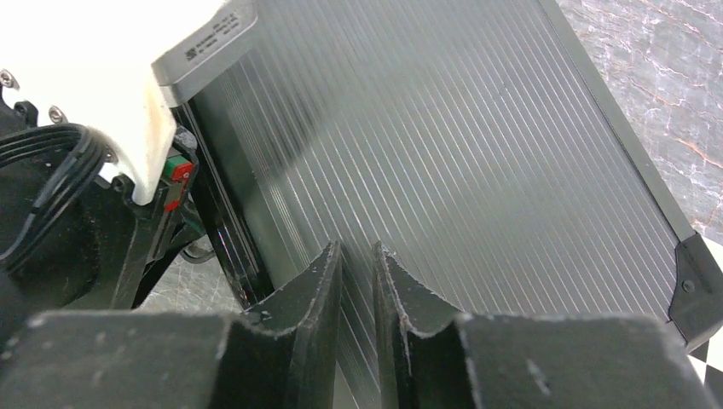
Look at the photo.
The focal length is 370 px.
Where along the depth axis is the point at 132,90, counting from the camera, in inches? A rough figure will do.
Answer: approx. 4 inches
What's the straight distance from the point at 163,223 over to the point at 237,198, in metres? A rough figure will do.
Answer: approx. 0.03 metres
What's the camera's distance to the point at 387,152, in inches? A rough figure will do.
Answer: approx. 7 inches
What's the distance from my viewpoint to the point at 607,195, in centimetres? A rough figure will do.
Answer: approx. 18 centimetres
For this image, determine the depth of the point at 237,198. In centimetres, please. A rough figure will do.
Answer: approx. 15 centimetres
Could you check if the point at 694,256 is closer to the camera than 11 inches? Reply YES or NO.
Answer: YES
